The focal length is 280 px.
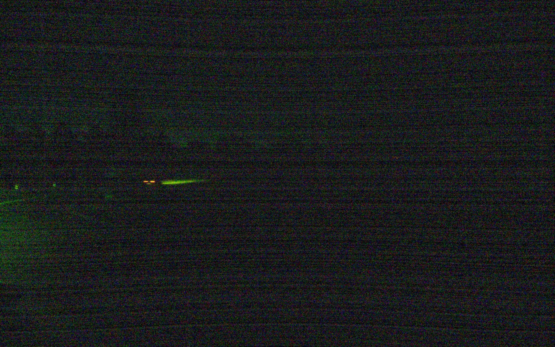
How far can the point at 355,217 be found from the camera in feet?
37.6

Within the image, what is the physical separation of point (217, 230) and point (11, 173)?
160 ft

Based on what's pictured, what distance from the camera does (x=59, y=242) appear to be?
7109 mm

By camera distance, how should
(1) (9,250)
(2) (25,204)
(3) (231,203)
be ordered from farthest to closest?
(2) (25,204), (3) (231,203), (1) (9,250)

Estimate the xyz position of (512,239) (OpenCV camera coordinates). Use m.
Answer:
(5.82, 1.45, 7.03)

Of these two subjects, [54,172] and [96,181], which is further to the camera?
[96,181]

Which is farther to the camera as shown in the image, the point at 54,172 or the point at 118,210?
the point at 54,172

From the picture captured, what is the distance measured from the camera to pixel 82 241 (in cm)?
720

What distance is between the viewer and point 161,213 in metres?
13.1

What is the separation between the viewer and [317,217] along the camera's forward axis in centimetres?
1143

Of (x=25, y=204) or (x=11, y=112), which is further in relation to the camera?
(x=11, y=112)

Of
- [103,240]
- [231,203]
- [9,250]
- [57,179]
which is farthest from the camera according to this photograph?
[57,179]

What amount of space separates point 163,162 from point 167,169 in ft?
7.02

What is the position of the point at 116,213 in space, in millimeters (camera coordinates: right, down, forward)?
(-7290, 1502, 12839)

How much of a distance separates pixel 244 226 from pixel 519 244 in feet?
21.8

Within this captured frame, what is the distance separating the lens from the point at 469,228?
8.78 m

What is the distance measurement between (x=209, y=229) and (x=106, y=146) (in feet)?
229

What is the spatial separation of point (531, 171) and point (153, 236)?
59.1 m

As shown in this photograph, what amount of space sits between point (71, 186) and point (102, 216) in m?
32.2

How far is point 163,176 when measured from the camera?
68.7 metres

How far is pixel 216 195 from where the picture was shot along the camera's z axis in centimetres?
2539

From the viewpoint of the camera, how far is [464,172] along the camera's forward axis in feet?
257

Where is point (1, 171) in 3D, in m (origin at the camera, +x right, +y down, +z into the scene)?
(-42.65, -1.02, 43.82)
